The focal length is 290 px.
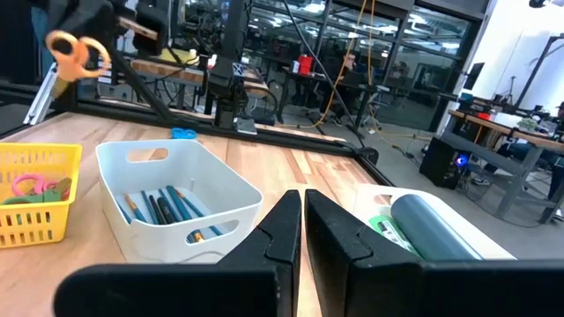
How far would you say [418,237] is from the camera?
1.144ft

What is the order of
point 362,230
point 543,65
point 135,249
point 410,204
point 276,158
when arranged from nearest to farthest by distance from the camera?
point 362,230 → point 135,249 → point 410,204 → point 276,158 → point 543,65

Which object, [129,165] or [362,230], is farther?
[129,165]

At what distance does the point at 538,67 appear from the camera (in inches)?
131.04

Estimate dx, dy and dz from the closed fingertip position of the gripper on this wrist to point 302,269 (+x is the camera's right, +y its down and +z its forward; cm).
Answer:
(1.5, 11.8, 24.6)

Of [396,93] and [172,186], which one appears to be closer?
[172,186]

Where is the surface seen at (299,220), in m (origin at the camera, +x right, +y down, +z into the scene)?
(0.005, 0.017, 0.079)

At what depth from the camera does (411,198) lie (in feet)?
1.30

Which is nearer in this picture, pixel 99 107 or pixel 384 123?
pixel 99 107

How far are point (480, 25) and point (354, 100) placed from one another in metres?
1.95

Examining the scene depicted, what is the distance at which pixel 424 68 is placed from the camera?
3844 millimetres

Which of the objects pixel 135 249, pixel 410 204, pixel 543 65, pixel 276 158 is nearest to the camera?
pixel 135 249

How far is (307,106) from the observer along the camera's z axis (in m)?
3.63

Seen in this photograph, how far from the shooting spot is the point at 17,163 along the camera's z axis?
0.36m

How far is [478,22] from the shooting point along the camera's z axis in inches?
146.79

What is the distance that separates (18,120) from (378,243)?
742 millimetres

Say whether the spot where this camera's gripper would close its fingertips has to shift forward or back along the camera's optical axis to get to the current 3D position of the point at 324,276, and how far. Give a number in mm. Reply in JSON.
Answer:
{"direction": "back", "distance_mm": 30}

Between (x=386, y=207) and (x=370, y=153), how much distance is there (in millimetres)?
407

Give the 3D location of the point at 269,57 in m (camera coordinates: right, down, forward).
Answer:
(-0.155, -1.211, 3.398)

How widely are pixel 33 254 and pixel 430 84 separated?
4.43m

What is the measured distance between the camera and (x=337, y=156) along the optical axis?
0.80 meters

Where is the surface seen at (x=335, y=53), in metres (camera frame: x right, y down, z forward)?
(0.654, -1.310, 3.517)

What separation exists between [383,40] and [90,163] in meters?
3.85

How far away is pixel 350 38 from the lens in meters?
3.46

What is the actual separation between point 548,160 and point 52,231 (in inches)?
136.78

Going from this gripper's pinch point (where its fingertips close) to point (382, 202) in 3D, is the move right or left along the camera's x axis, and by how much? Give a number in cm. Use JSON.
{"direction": "right", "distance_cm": 14.3}

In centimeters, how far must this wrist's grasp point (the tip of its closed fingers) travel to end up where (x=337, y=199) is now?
45.1
